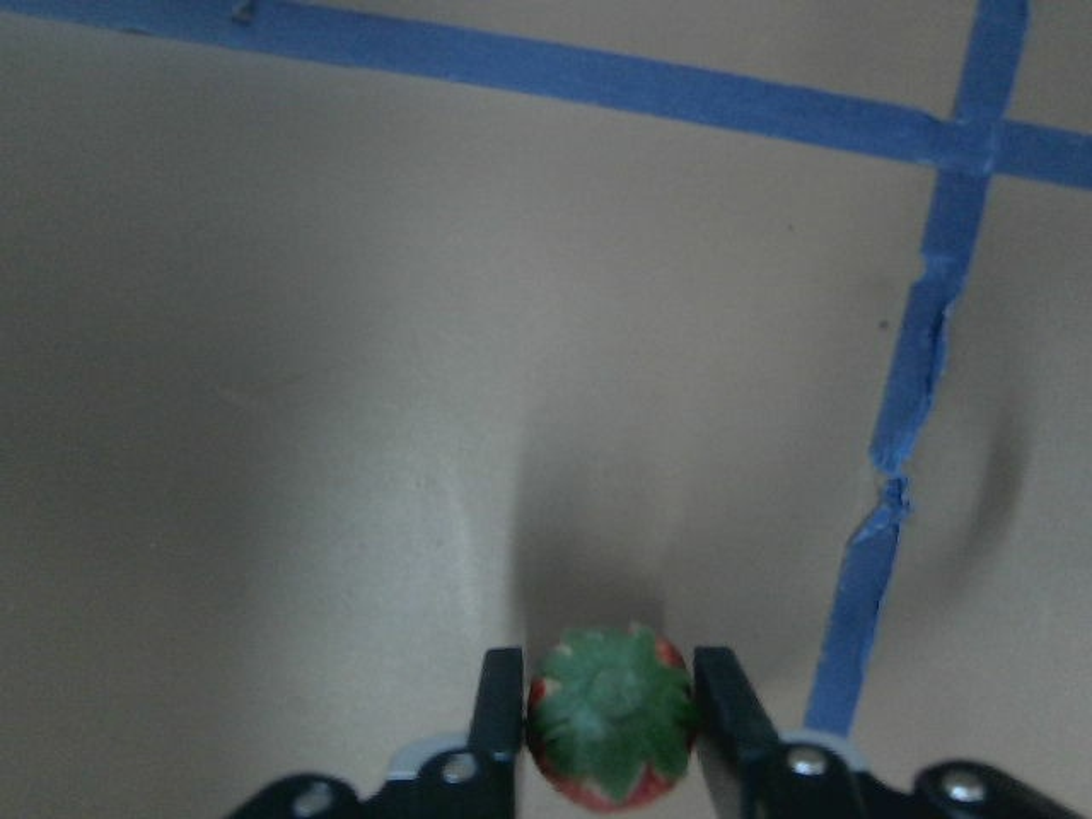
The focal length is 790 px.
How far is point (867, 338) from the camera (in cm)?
15.1
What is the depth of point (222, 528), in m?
0.16
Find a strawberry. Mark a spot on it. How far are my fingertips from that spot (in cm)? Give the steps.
Where the fingertips would meet: at (608, 697), depth ~ 16.0 cm
Strawberry: at (611, 715), depth ~ 13.5 cm
Forward = object depth - fingertip depth = 13.5 - 16.0 = -2.5 cm
Right of the fingertips ~ -0.1 cm
Down from the fingertips ~ -0.6 cm
Distance = sqrt(forward**2 + right**2 + down**2) = sqrt((-2.5)**2 + (-0.1)**2 + (-0.6)**2) = 2.6 cm
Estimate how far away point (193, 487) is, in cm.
16.1
